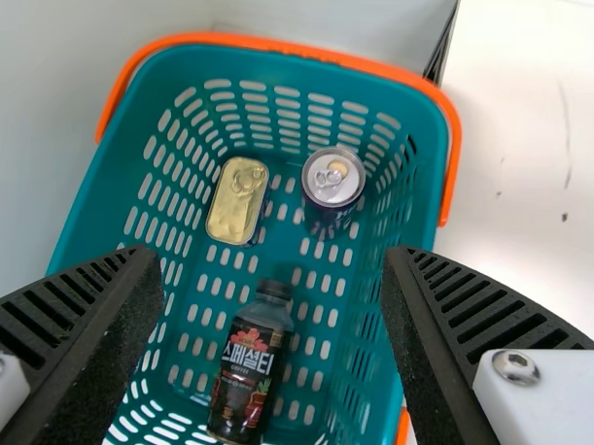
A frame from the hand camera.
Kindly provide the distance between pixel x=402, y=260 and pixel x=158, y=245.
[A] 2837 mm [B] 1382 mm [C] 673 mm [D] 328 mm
[D] 328 mm
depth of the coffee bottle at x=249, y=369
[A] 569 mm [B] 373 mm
[B] 373 mm
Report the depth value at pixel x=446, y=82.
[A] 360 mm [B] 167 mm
[A] 360 mm
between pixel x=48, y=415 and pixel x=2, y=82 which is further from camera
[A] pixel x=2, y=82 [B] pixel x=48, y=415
[A] pixel x=2, y=82
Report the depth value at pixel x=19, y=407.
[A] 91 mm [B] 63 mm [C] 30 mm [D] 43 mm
[B] 63 mm
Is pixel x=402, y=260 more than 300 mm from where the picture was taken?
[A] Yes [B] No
[B] No
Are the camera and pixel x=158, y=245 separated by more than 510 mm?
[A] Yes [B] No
[B] No
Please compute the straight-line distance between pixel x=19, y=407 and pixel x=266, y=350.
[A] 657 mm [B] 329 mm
[B] 329 mm
